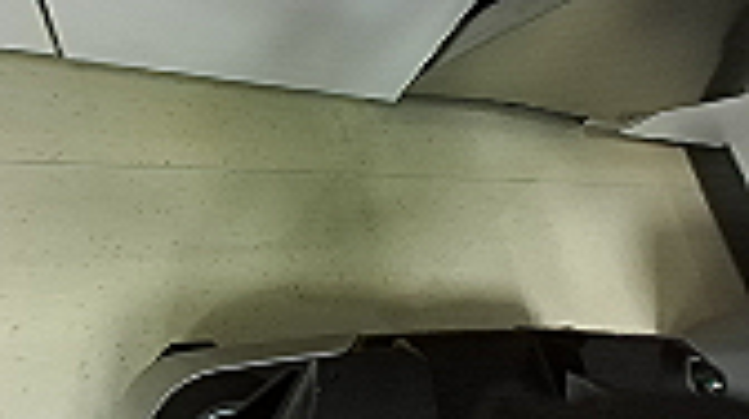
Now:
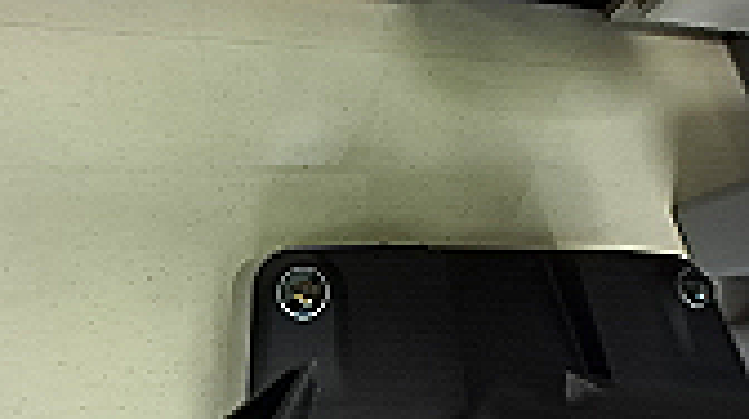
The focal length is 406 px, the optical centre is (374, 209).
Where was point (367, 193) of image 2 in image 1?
[316, 246]
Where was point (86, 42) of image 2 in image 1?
out of view
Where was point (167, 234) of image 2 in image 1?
[33, 306]
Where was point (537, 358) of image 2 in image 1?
out of view
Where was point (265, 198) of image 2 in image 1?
[183, 253]
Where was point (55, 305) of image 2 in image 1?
out of view
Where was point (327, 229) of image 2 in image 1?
[265, 293]
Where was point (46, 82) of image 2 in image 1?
out of view
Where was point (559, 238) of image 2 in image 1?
[527, 294]
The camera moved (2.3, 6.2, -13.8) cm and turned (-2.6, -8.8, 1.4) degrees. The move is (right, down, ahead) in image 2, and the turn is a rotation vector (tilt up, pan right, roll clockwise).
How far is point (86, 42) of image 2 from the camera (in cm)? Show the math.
In image 1: out of view, so can't triangulate
Depth ~ 76.8 cm
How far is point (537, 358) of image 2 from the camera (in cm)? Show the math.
In image 1: out of view, so can't triangulate
Depth ~ 50.9 cm
